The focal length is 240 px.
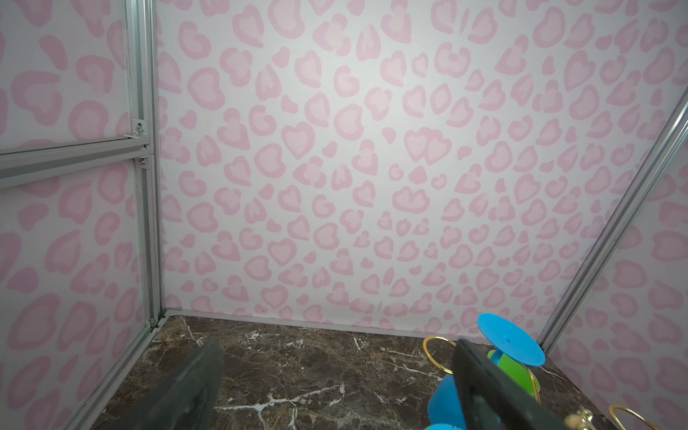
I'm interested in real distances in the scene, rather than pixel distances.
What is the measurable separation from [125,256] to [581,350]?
1.25 m

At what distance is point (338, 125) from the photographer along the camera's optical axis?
1.770 feet

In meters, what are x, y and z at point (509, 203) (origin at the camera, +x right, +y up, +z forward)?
(0.469, 0.029, 0.645)

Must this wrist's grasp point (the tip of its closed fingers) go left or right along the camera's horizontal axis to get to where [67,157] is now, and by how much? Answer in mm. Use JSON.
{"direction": "left", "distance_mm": 356}

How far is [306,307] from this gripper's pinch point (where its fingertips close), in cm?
62.5

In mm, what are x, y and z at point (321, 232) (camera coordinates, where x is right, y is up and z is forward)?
(-34, -42, 615)

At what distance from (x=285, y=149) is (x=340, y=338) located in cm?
47.5

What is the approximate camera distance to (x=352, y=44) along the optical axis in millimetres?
493

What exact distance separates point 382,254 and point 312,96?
0.41 meters

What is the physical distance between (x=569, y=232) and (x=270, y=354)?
0.88 meters

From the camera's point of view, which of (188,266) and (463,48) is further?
(188,266)

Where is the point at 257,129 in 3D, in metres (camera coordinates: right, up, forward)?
(-0.168, 0.172, 0.522)

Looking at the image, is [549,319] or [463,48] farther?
[549,319]

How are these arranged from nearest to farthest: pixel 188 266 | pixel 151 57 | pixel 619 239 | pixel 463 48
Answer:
pixel 151 57, pixel 463 48, pixel 188 266, pixel 619 239

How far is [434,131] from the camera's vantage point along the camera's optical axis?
0.57m

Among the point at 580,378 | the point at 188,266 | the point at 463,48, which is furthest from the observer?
the point at 580,378

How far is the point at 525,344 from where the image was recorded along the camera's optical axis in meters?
0.31

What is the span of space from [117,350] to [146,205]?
30.3cm

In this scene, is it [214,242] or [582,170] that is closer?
[214,242]

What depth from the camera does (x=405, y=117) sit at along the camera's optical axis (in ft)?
1.81

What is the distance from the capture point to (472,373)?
0.08 m

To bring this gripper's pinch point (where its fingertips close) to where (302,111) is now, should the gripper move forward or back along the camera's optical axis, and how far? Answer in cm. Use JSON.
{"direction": "forward", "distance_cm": 42.7}

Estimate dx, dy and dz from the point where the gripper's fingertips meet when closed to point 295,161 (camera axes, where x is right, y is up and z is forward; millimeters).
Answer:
(-89, 166, 459)

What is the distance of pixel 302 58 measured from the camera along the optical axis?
1.608ft

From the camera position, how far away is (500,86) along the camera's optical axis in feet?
1.81

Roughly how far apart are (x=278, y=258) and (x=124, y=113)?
412mm

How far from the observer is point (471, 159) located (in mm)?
598
